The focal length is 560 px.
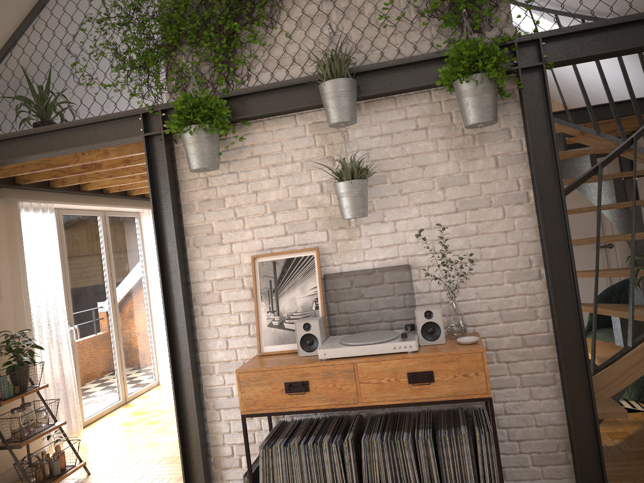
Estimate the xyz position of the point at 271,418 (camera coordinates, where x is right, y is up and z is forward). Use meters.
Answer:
(-0.30, -1.19, 3.29)

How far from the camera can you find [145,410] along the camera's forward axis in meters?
6.01

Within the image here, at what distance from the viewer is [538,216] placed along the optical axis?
299cm

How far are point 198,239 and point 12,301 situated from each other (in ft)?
7.44

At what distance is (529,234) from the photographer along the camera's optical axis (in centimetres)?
305

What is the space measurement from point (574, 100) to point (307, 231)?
5.22 metres

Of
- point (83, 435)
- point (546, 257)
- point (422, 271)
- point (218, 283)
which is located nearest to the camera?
point (546, 257)

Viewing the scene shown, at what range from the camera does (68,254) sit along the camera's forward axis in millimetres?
5818

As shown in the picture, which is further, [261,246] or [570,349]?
[261,246]

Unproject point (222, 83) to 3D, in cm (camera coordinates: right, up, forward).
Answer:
(-60, 81, 337)

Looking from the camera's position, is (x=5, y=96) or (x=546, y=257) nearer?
(x=546, y=257)

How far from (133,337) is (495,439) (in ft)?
17.1

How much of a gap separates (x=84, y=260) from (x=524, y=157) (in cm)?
482

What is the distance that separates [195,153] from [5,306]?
2.60m

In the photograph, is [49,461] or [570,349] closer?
[570,349]

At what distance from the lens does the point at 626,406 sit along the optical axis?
14.1ft

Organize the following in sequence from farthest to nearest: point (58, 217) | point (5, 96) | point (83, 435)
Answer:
point (58, 217), point (83, 435), point (5, 96)

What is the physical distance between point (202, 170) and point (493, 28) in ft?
6.00

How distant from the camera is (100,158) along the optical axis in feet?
13.6

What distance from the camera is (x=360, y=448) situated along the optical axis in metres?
2.95

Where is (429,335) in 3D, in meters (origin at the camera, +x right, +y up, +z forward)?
(0.56, -0.61, 2.90)

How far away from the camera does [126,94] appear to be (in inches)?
202

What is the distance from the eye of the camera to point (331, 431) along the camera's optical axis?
2.94 metres
